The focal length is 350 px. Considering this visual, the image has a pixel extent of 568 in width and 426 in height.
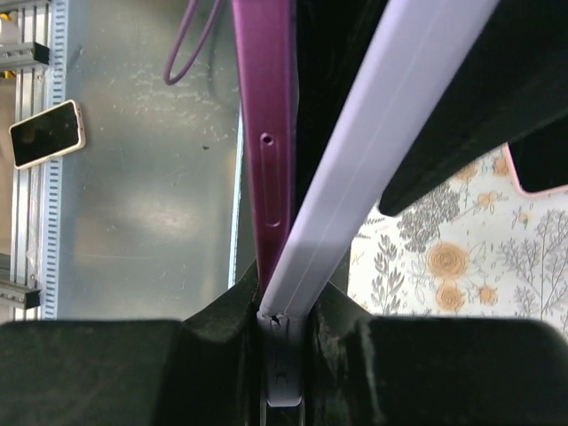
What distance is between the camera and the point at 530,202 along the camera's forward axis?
1.179ft

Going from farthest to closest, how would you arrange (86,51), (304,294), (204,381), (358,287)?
(86,51), (358,287), (304,294), (204,381)

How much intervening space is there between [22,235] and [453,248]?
2.324 feet

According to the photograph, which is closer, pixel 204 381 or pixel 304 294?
pixel 204 381

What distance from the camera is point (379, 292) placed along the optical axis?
0.415 metres

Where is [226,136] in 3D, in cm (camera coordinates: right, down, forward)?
(-8.3, -11.0, 47.5)

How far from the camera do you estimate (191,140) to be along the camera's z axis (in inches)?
19.50

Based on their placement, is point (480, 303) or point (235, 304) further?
point (480, 303)

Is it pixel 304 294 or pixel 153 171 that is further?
pixel 153 171

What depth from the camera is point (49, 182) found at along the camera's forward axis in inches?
23.53

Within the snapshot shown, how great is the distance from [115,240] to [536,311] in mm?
569

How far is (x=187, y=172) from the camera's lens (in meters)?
0.499

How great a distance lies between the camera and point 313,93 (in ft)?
0.199

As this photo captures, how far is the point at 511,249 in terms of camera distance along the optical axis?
36.6cm

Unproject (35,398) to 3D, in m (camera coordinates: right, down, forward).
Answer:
(-0.022, 0.016, 0.030)

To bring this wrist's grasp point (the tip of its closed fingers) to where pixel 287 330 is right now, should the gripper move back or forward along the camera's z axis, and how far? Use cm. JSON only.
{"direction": "back", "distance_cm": 6.6}

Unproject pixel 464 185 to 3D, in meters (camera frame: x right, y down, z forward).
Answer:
(0.195, -0.034, 0.380)

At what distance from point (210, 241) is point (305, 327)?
0.431 meters

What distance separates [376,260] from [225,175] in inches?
9.00

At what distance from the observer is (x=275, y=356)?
0.090 m

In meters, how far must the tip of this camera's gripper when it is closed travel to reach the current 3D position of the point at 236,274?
0.339

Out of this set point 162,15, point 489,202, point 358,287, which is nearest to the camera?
point 489,202

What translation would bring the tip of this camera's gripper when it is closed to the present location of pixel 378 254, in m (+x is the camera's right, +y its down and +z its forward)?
(0.110, 0.025, 0.265)

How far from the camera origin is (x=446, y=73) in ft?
0.150

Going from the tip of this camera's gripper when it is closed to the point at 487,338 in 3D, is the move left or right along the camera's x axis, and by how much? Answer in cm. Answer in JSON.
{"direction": "right", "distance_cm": 2.1}

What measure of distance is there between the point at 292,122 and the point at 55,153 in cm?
65.7

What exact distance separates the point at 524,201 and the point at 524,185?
0.068 feet
